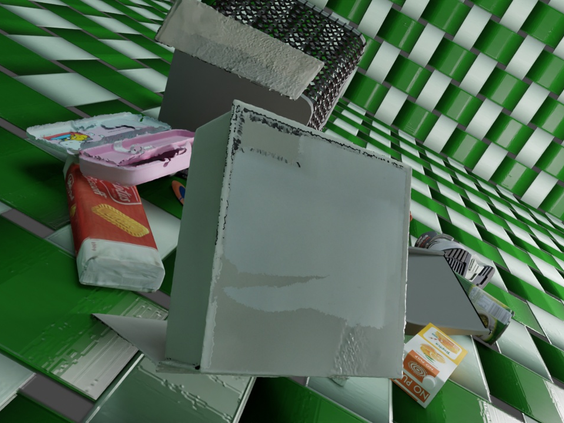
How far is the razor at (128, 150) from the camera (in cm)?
76.2
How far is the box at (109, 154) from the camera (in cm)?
66.9
